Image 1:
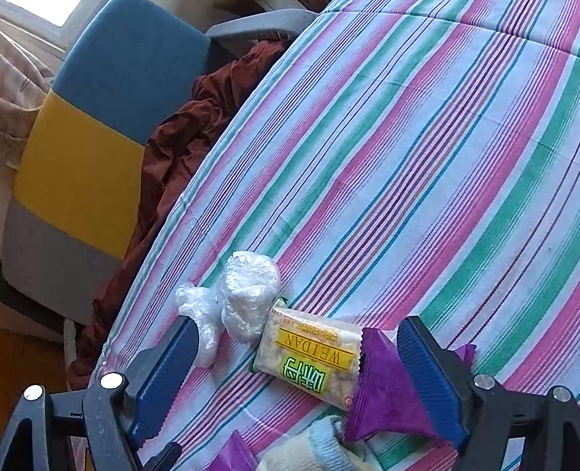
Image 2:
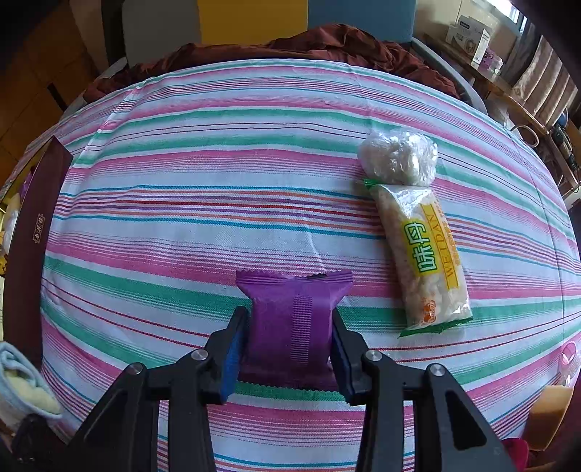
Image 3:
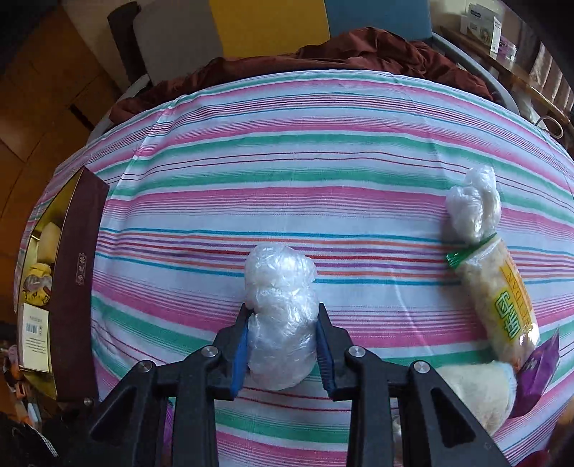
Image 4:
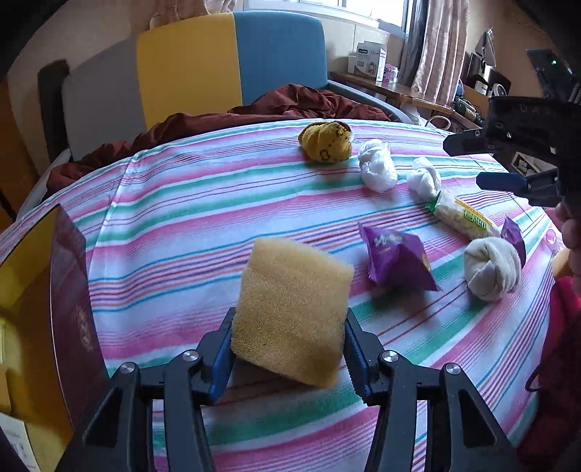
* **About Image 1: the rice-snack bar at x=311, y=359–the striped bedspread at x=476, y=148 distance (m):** 0.17
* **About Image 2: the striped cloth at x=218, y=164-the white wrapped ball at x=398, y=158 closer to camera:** white wrapped ball
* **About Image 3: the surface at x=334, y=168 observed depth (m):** 0.16
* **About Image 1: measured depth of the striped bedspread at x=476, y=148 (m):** 0.16
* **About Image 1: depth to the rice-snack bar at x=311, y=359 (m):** 0.17
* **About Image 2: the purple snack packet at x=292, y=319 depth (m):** 0.10
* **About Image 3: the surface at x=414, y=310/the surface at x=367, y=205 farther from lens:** surface at x=367, y=205
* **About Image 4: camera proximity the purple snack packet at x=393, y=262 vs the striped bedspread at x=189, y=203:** purple snack packet
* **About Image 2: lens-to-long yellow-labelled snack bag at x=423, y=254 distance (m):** 0.11
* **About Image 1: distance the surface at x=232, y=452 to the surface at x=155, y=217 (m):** 0.41
